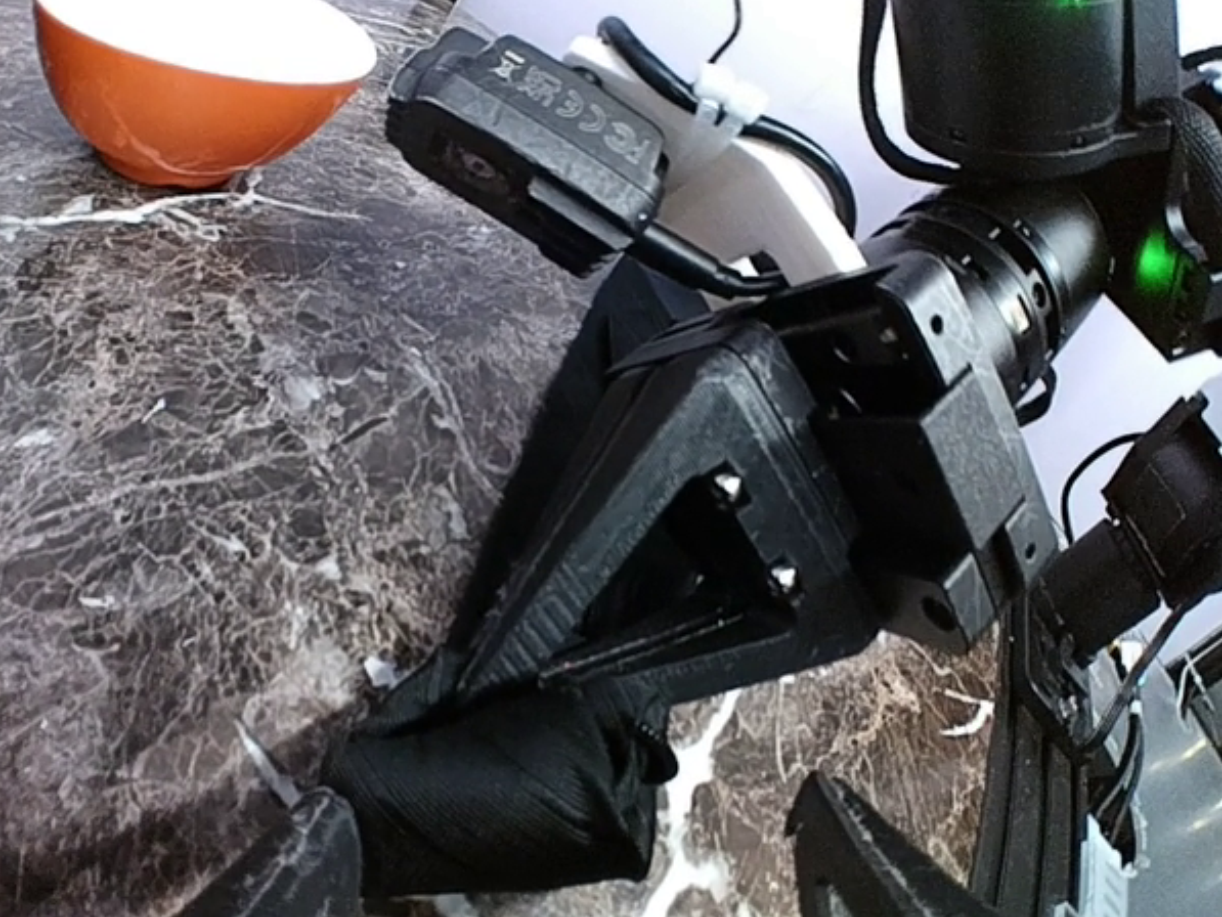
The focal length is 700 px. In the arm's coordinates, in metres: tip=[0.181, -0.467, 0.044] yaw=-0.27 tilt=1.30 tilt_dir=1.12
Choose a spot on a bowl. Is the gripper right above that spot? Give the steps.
Bowl: at (195, 70)
Where the gripper would land: (561, 833)
Gap right in the image ≈ -0.120 m
Gap up in the image ≈ 0.138 m
Image right, in the arm's axes = (cos(yaw), sin(yaw)) = (cos(-0.27), sin(-0.27)) = (0.964, -0.267)
Image up, in the arm's axes = (-sin(yaw), cos(yaw)) = (0.267, 0.964)
Move = gap right * image right + gap up * image up = -0.120 * (0.964, -0.267) + 0.138 * (0.267, 0.964) = (-0.079, 0.165) m
Target = tip + move = (0.181, -0.467) + (-0.079, 0.165) = (0.102, -0.302) m
Distance to move = sqrt((-0.079)^2 + 0.165^2) = 0.183 m
Lined up (within 0.02 m)? 0.183 >= 0.02, so no
